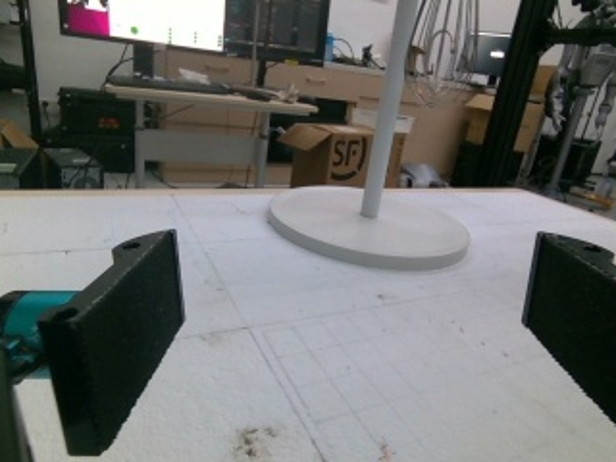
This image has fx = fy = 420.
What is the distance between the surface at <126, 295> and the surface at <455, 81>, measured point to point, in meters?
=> Roughly 3.635 m.
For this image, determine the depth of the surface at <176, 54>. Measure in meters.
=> About 1.796 m from the camera.
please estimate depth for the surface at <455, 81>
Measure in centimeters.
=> Depth: 328.7 cm.
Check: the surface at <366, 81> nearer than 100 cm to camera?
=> Nope
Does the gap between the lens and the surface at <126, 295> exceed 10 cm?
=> Nope
